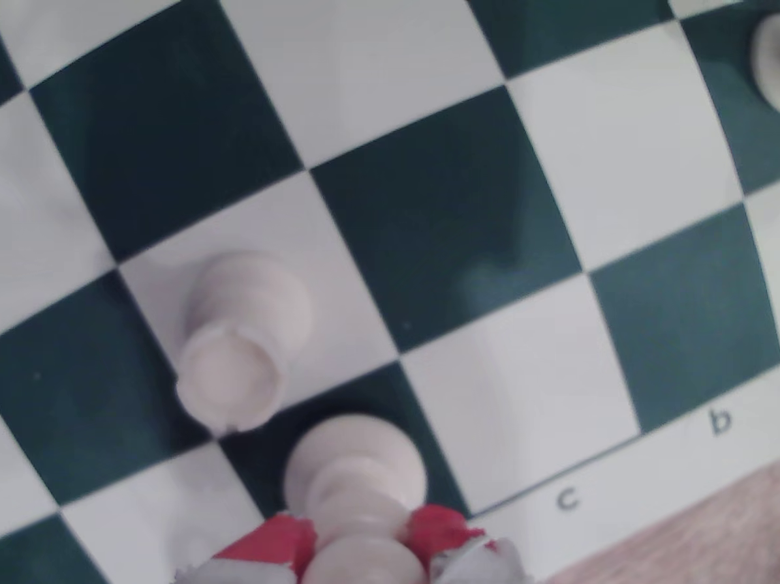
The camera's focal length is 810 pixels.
1. Is the dark green square at (436, 194) small enough across to fit a 0.07 m opening?
A. Yes
B. No
A
2. Where along the depth axis is the dark green square at (436, 194), counting from the camera?
A. 0.07 m
B. 0.13 m
B
